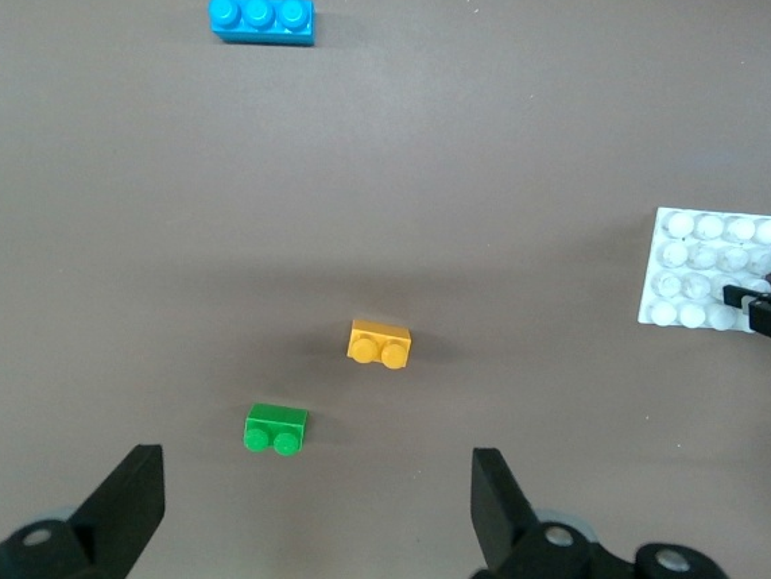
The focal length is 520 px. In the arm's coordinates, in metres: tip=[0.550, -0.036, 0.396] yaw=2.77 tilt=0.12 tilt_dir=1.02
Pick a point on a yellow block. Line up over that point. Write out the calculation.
Yellow block: at (374, 342)
Going straight down, the gripper lands at: (351, 240)
Gap right in the image ≈ 0.022 m
Gap up in the image ≈ -0.097 m
Image right, in the arm's axes = (cos(yaw), sin(yaw)) = (cos(2.77), sin(2.77)) = (-0.932, 0.363)
Image up, in the arm's axes = (-sin(yaw), cos(yaw)) = (-0.363, -0.932)
Move = gap right × image right + gap up × image up = 0.022 × (-0.932, 0.363) + (-0.097) × (-0.363, -0.932) = (0.015, 0.098) m
New position = tip + move = (0.550, -0.036) + (0.015, 0.098) = (0.565, 0.062) m
Length of the move = √(0.015² + 0.098²) = 0.099 m
Already lined up (within 0.02 m)? 0.099 ≥ 0.02, so no
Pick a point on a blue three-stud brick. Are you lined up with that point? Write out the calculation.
Blue three-stud brick: at (245, 19)
Going straight down, the gripper lands at: (351, 240)
Gap right in the image ≈ -0.091 m
Gap up in the image ≈ 0.215 m
Image right, in the arm's axes = (cos(yaw), sin(yaw)) = (cos(2.77), sin(2.77)) = (-0.932, 0.363)
Image up, in the arm's axes = (-sin(yaw), cos(yaw)) = (-0.363, -0.932)
Move = gap right × image right + gap up × image up = -0.091 × (-0.932, 0.363) + 0.215 × (-0.363, -0.932) = (0.007, -0.233) m
New position = tip + move = (0.550, -0.036) + (0.007, -0.233) = (0.557, -0.269) m
Length of the move = √(0.007² + (-0.233)²) = 0.233 m
Lined up (within 0.02 m)? 0.233 ≥ 0.02, so no
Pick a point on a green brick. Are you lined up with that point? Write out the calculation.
Green brick: at (275, 427)
Going straight down, the gripper lands at: (351, 240)
Gap right in the image ≈ -0.085 m
Gap up in the image ≈ -0.191 m
Image right, in the arm's axes = (cos(yaw), sin(yaw)) = (cos(2.77), sin(2.77)) = (-0.932, 0.363)
Image up, in the arm's axes = (-sin(yaw), cos(yaw)) = (-0.363, -0.932)
Move = gap right × image right + gap up × image up = -0.085 × (-0.932, 0.363) + (-0.191) × (-0.363, -0.932) = (0.149, 0.147) m
New position = tip + move = (0.550, -0.036) + (0.149, 0.147) = (0.699, 0.111) m
Length of the move = √(0.149² + 0.147²) = 0.209 m
Lined up (within 0.02 m)? 0.209 ≥ 0.02, so no
